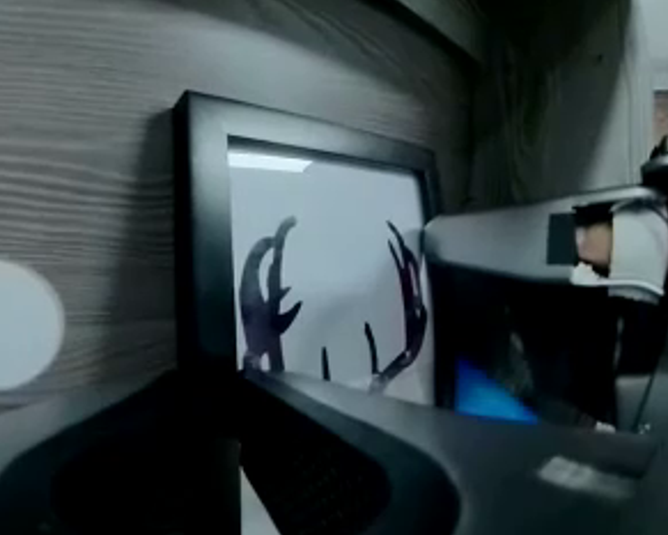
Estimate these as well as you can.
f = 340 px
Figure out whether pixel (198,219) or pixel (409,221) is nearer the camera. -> Pixel (198,219)
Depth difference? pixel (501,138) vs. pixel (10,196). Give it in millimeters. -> 186 millimetres
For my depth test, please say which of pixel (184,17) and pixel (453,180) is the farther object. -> Pixel (453,180)
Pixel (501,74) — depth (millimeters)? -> 249 millimetres
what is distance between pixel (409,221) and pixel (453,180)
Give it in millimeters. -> 116 millimetres
